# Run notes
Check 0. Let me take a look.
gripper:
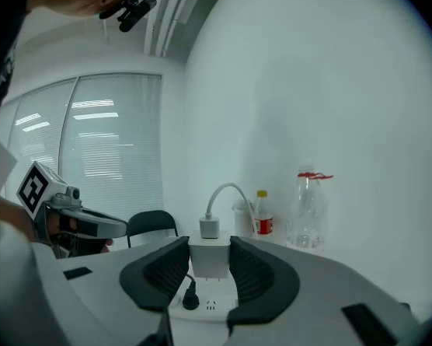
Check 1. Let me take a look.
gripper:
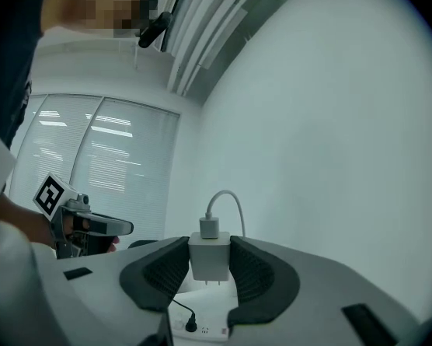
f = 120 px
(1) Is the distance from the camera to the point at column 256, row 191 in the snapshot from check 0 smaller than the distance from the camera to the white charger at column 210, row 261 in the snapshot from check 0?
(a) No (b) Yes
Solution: a
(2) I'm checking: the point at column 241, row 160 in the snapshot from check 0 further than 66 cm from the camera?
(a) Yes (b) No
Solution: b
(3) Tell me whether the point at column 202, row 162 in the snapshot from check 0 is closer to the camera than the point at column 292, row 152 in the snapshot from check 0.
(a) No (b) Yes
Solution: a
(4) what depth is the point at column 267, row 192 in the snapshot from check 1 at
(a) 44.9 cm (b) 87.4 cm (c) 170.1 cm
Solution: a
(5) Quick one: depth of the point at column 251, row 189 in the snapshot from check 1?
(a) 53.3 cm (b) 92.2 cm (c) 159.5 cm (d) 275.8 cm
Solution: a
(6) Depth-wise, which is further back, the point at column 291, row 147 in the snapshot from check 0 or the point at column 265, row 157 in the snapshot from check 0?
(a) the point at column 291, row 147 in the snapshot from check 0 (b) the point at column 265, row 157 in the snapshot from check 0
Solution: b
